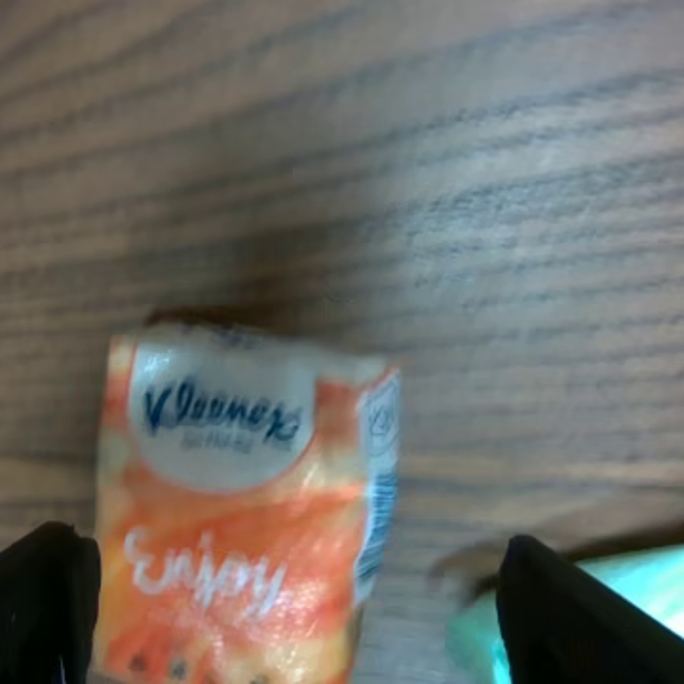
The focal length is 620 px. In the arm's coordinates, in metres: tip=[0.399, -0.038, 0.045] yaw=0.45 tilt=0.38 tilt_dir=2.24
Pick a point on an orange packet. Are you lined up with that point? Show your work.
Orange packet: at (247, 443)
Where the gripper would land: (300, 513)
Error right in the picture: about -0.010 m
Error up in the picture: about 0.014 m
Picture right, in the arm's axes = (cos(yaw), sin(yaw)) = (cos(0.45), sin(0.45)) = (0.900, 0.435)
Picture up, in the arm's axes = (-sin(yaw), cos(yaw)) = (-0.435, 0.900)
Move = error right * picture right + error up * picture up = -0.010 * (0.900, 0.435) + 0.014 * (-0.435, 0.900) = (-0.015, 0.008) m
New position = tip + move = (0.399, -0.038) + (-0.015, 0.008) = (0.384, -0.030) m
Length of the move = sqrt((-0.015)^2 + 0.008^2) = 0.017 m
Lined up (within 0.02 m)? 0.017 < 0.02, so yes
